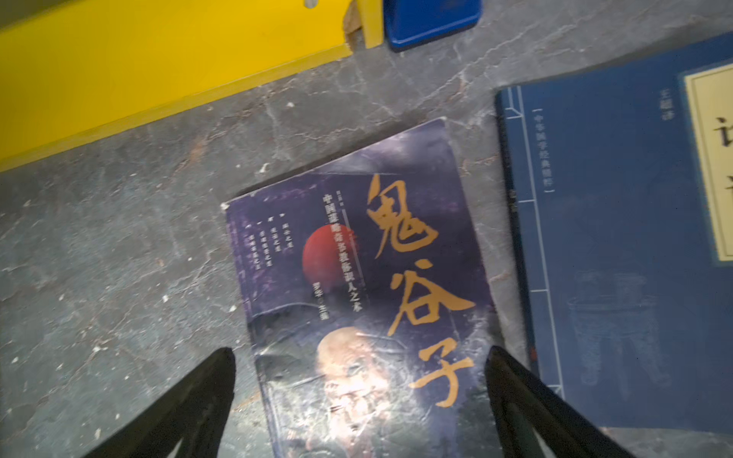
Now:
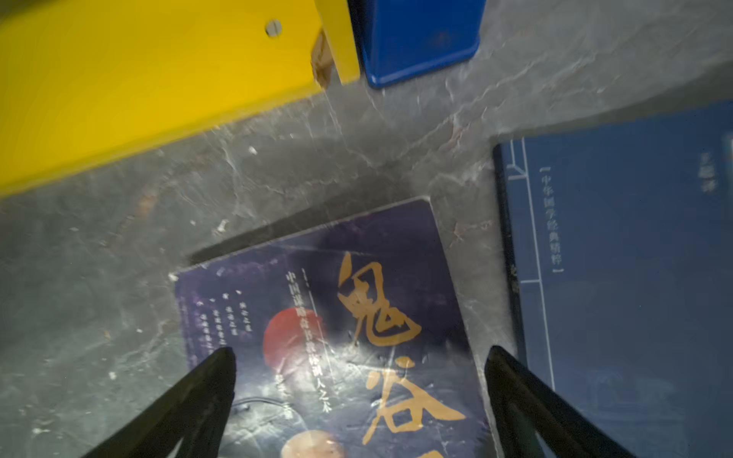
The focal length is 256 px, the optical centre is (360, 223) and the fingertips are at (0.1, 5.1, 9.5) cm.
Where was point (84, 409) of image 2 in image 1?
[140, 328]
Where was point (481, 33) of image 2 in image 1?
[484, 5]
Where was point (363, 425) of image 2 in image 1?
[388, 320]
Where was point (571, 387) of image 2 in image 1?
[562, 287]
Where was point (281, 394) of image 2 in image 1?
[318, 298]
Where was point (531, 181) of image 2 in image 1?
[526, 120]
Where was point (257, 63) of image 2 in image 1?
[296, 30]
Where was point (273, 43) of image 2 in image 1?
[311, 14]
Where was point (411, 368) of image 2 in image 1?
[429, 268]
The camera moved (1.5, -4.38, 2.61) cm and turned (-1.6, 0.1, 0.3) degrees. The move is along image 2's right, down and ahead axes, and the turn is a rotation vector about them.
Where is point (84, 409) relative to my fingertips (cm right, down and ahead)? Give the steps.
Same point in image 1: (140, 328)
Lens distortion: small
Corrected for the turn = (140, 328) rotated by (1.6, -0.1, -0.3) degrees = (142, 321)
Shift in y = 321 − 409 = -88 px
Pixels from centre = 321 − 223 = 98 px
Depth = (focal length × move down − pixels from centre × move ahead) / shift = (256 × (-4.38) − 98 × 2.61) / (-88) = (-1121.28 − 255.78) / (-88) = -1377.06 / (-88) = 15.6 cm
Right of the camera ≈ -16.8 cm
Down from the camera ≈ 10.6 cm
Offset = (right, down, depth) − fingertips = (-16.8, 10.6, 15.6) − (0.1, 5.1, 9.5) = (-16.9, 5.5, 6.1) cm
Between the fingers? no
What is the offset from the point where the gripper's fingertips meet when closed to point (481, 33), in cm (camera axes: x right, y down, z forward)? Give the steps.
Same point in image 1: (484, 5)
Lens distortion: small, but non-square pixels can throw off triangulation
Depth by eye ≈ 14.6 cm
Right of the camera ≈ 7.0 cm
Down from the camera ≈ -10.1 cm
Offset = (right, down, depth) − fingertips = (7.0, -10.1, 14.6) − (0.1, 5.1, 9.5) = (6.9, -15.2, 5.1) cm
Between the fingers? no
